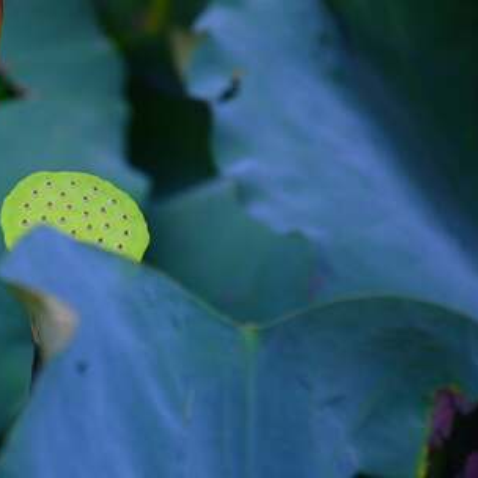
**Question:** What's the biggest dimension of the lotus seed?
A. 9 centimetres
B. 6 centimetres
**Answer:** A

